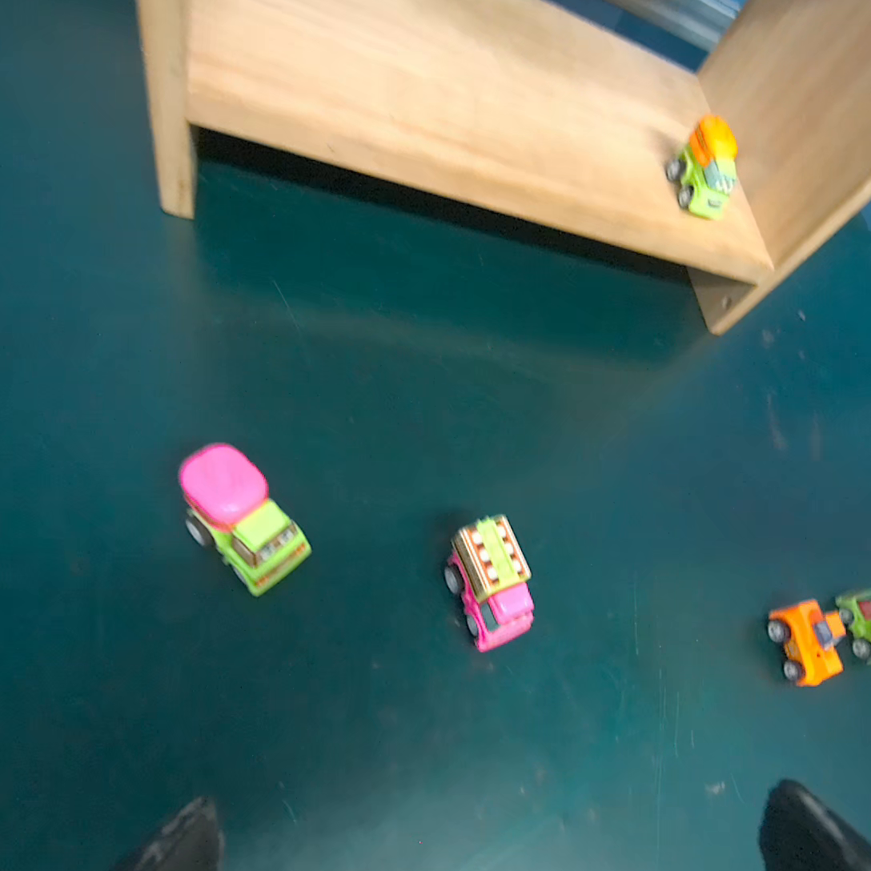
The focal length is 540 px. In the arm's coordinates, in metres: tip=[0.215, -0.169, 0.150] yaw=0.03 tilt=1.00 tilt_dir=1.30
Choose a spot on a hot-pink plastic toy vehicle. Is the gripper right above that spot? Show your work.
Hot-pink plastic toy vehicle: at (486, 563)
Where the gripper would land: (331, 805)
Gap right in the picture ≈ 0.051 m
Gap up in the picture ≈ 0.088 m
Picture right, in the arm's axes = (cos(yaw), sin(yaw)) = (cos(0.03), sin(0.03)) = (1.000, 0.030)
Picture up, in the arm's axes = (-sin(yaw), cos(yaw)) = (-0.030, 1.000)
Move = gap right × picture right + gap up × picture up = 0.051 × (1.000, 0.030) + 0.088 × (-0.030, 1.000) = (0.048, 0.090) m
New position = tip + move = (0.215, -0.169) + (0.048, 0.090) = (0.263, -0.079) m
Distance to move = √(0.048² + 0.090²) = 0.102 m
Lined up (within 0.02 m)? 0.102 ≥ 0.02, so no
